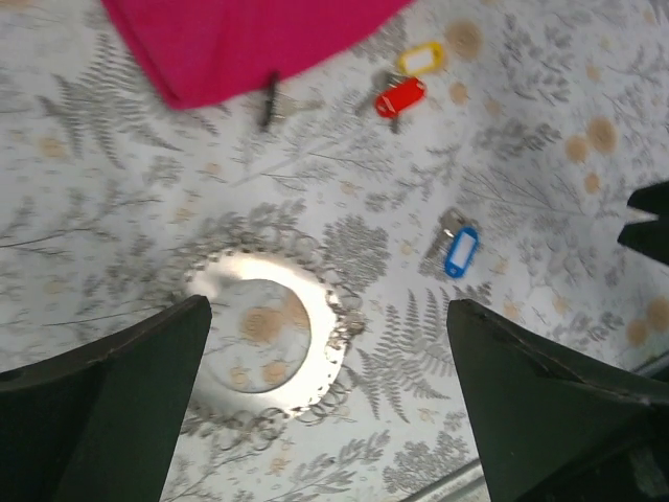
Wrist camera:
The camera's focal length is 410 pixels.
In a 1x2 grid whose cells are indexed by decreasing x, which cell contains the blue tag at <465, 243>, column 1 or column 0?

Column 0

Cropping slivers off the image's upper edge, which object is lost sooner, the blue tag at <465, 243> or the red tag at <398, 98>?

The red tag

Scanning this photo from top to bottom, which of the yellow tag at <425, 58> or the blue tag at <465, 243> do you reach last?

The blue tag

